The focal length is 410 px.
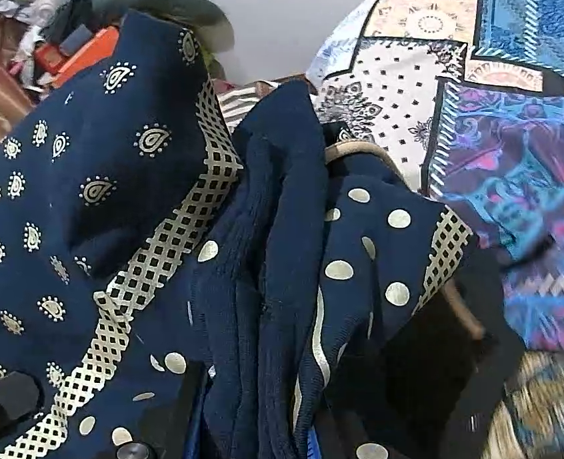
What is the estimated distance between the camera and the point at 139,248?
0.130 metres

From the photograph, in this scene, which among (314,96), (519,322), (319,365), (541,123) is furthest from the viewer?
(314,96)

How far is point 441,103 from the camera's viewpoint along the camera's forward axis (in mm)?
378

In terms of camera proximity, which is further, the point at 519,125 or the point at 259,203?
the point at 519,125

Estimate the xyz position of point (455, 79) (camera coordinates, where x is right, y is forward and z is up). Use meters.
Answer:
(0.180, 0.378, 0.158)

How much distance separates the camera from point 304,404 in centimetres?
8.8

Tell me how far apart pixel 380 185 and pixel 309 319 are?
5.5 cm

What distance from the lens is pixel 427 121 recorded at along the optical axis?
378 mm

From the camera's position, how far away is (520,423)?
0.593ft

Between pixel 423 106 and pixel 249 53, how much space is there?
1299mm

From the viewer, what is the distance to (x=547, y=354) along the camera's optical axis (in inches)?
7.70

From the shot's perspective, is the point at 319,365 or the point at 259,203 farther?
the point at 259,203

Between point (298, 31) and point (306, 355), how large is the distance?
1461 mm

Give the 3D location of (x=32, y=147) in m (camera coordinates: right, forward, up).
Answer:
(-0.096, 0.138, 0.035)

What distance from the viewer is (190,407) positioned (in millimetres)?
85

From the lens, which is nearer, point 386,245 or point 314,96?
point 386,245

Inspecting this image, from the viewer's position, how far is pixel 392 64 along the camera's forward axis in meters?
0.409

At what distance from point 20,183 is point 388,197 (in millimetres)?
137

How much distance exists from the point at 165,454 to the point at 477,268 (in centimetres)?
24.4

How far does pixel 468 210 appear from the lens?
12.26 inches

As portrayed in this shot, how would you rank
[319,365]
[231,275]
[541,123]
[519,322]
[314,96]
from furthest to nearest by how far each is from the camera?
[314,96] → [541,123] → [519,322] → [231,275] → [319,365]

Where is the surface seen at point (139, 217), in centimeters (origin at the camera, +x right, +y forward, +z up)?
(-4.6, 12.6, 0.4)

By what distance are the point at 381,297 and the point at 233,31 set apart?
1559 millimetres
